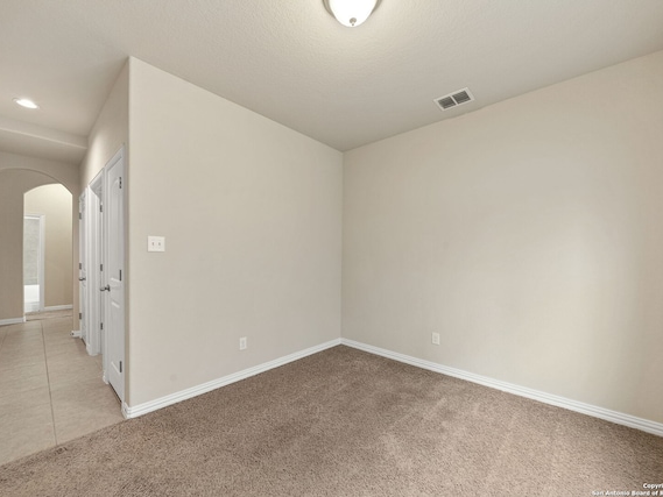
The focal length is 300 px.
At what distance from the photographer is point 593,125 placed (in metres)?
2.41

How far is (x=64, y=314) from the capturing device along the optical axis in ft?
18.7

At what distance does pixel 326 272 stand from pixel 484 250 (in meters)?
1.85

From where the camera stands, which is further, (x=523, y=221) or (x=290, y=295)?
(x=290, y=295)

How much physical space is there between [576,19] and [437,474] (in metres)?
2.80

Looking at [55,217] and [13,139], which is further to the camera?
[55,217]

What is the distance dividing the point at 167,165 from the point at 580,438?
3597 mm

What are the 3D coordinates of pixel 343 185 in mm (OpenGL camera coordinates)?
(144, 873, -4147)

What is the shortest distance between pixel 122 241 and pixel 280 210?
4.98 feet

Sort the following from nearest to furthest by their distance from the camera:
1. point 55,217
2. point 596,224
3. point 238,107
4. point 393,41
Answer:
point 393,41 → point 596,224 → point 238,107 → point 55,217

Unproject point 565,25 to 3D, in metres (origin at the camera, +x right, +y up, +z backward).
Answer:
(1.43, 1.38, -1.91)

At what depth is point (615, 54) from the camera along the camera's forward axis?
7.20 feet

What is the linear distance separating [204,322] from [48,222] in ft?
20.3

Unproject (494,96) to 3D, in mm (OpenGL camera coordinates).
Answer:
(1441, 1361, -2726)

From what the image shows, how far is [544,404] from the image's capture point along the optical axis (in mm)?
2557

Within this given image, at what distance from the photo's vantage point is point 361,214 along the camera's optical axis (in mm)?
3914

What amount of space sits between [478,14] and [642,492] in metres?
2.80

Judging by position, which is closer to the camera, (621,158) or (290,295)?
(621,158)

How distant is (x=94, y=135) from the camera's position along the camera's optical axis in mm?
3149

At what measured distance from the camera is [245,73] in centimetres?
239

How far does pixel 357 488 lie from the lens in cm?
159

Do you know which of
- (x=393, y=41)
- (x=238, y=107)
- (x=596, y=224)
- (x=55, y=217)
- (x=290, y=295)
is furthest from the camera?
(x=55, y=217)

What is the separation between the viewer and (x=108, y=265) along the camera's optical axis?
8.69 feet
